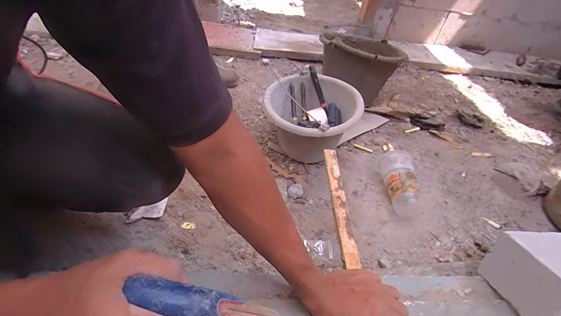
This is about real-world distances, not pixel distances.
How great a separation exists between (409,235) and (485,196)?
277 millimetres

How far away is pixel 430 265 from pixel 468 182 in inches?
13.59

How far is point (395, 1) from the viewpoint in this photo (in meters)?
1.390

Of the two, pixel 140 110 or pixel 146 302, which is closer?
pixel 146 302

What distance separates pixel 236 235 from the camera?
55.1cm

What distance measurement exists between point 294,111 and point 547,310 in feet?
1.983

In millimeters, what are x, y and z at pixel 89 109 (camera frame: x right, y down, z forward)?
(-244, -63, 333)

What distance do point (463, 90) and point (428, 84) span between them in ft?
0.505

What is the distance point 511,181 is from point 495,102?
21.56 inches

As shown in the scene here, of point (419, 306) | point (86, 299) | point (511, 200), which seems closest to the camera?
point (86, 299)

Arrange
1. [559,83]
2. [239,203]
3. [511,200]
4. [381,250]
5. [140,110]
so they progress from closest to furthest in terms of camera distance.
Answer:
[140,110] → [239,203] → [381,250] → [511,200] → [559,83]

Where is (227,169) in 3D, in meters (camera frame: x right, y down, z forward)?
(-0.056, 0.012, 0.277)

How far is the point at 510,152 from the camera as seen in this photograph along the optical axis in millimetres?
802

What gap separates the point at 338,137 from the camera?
646 millimetres

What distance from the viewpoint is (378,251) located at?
0.551 metres

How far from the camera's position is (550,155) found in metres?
0.814

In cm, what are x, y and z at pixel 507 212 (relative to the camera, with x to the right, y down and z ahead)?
(56.9, 13.7, 65.2)

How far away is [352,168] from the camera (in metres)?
0.717

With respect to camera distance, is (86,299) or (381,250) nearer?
(86,299)

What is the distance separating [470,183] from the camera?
720 mm

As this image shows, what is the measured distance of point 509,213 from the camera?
2.130 feet

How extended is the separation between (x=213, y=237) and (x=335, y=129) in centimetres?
35.1

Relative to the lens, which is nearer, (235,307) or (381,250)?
(235,307)
